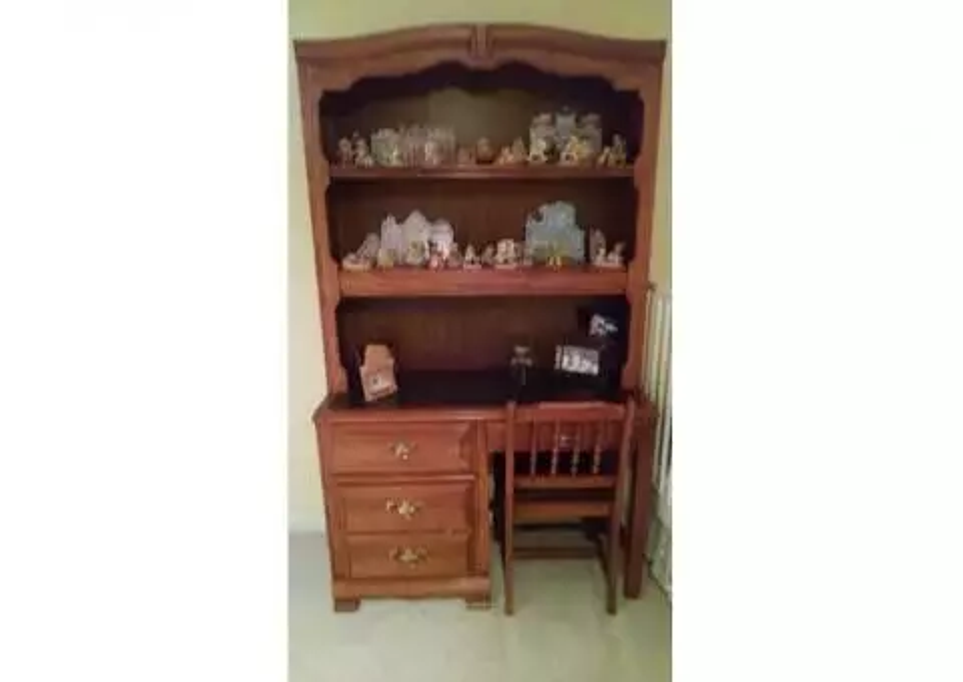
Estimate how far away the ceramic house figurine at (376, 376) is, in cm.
220.3
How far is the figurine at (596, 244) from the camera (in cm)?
228.3
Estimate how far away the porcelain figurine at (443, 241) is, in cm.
227.7
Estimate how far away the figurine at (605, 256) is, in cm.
221.5
